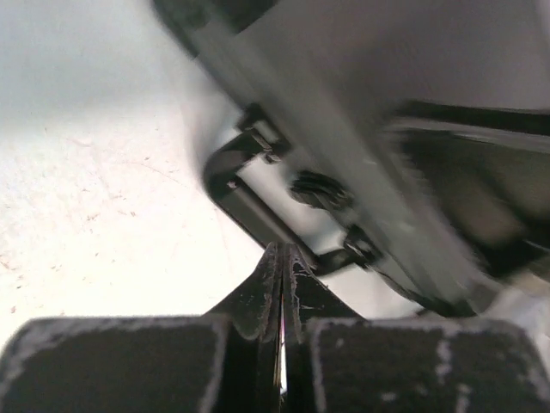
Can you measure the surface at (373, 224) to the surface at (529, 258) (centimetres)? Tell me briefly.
Taking depth into account, the surface at (373, 224) and the surface at (529, 258) are 11.8 cm apart.
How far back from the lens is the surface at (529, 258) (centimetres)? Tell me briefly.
The camera is separated from the surface at (529, 258) by 14.0 cm.
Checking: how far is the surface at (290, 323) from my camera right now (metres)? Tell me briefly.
The distance from the camera to the surface at (290, 323) is 0.073 m.
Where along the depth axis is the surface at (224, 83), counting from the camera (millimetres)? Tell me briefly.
The surface at (224, 83) has a depth from the camera of 234 mm.
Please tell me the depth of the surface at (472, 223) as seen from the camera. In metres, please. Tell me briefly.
The depth of the surface at (472, 223) is 0.155 m.
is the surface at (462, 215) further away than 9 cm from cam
yes
